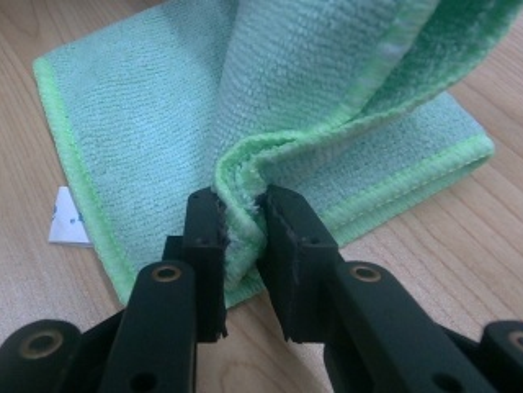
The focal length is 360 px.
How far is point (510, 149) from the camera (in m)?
0.124
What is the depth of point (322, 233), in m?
0.073
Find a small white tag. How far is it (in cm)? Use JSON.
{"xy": [66, 233], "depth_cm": 12.7}
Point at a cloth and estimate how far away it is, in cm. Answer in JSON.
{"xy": [232, 94], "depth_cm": 10.0}
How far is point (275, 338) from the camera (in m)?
0.106
